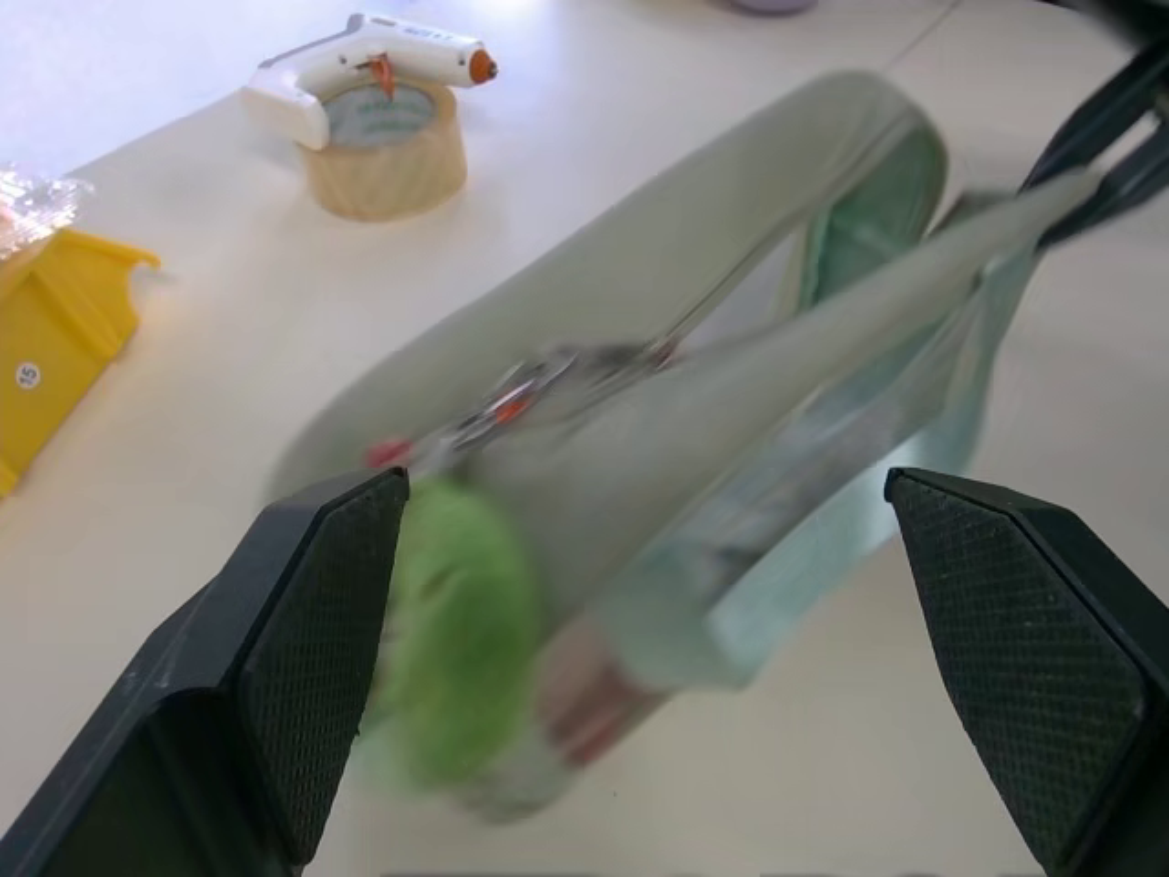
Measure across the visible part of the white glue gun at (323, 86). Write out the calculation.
True size ≈ 12.6 cm
Opposite edges: (252, 116), (453, 34)
Size in the image = √((453 - 252)² + (116 - 34)²) = 217 px
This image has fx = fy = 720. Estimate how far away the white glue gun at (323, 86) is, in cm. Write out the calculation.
Depth = focal length · true size / size in the image = 720 · 12.6 / 217 = 41.8 cm
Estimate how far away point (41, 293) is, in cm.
32.0
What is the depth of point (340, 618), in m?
0.08
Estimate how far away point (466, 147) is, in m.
0.49
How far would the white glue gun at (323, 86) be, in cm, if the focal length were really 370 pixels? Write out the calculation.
Depth = focal length · true size / size in the image = 370 · 12.6 / 217 = 21.5 cm
